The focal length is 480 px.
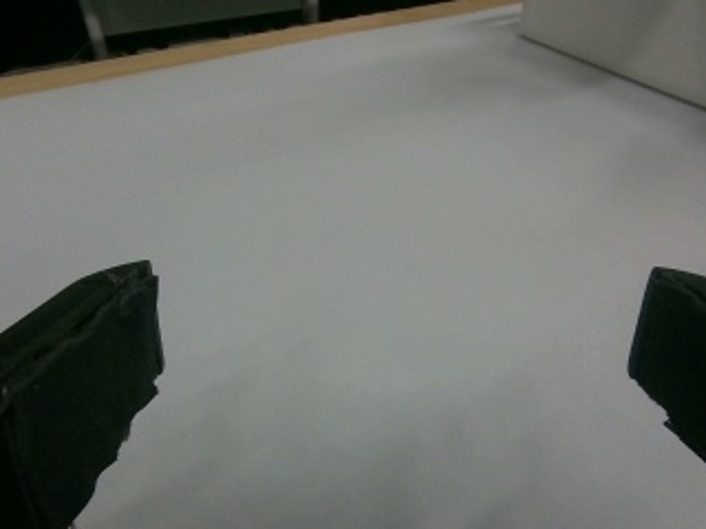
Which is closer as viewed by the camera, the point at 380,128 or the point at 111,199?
the point at 111,199

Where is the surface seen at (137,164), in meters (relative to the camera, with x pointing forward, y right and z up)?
(0.279, -0.126, 0.059)

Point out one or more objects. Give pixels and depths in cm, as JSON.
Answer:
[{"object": "white box", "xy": [678, 56], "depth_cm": 36.4}]

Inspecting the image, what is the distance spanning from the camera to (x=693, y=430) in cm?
7.7

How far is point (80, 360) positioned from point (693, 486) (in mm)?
184

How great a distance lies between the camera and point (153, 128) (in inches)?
12.20

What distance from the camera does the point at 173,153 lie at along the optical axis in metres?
0.288

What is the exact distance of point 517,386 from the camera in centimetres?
18.0

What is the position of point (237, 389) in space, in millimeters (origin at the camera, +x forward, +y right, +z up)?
(174, -42, -45)

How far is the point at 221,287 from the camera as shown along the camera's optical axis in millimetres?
209

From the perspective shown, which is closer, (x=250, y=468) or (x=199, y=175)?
(x=250, y=468)

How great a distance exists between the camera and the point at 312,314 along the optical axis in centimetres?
20.1

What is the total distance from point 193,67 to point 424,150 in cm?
21.4

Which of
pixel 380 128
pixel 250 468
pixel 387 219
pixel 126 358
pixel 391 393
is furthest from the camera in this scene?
pixel 380 128

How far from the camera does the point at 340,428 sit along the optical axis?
16.4cm

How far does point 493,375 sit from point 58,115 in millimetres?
318

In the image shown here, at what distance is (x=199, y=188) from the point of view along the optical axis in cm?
26.3

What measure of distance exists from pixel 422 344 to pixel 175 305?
4.10 inches
